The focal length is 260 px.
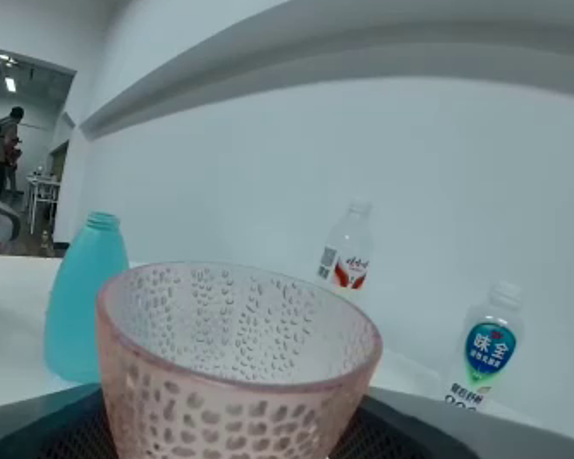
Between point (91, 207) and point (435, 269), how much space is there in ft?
7.827

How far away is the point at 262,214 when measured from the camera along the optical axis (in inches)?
29.02

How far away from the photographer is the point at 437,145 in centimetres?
49.7

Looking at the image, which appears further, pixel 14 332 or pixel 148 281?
pixel 14 332

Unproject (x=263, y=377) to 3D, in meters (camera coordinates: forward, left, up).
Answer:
(0.094, 0.007, -0.059)

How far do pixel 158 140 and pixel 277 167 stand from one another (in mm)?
833

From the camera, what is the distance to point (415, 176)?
517mm

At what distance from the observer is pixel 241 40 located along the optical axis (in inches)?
29.59

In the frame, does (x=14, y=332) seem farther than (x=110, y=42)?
No

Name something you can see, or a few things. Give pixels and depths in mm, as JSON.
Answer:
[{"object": "cup", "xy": [227, 391], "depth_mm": 38}]

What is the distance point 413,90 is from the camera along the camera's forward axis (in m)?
0.532

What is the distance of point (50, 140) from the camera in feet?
10.818

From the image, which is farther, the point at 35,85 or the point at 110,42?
the point at 35,85

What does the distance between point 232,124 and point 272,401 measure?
93.4cm

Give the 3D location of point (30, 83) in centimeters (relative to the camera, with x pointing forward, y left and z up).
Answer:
(280.4, 415.7, 270.5)

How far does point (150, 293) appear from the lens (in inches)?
3.21

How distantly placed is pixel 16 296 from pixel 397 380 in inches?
21.73

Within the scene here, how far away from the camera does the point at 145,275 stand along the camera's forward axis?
0.261 ft
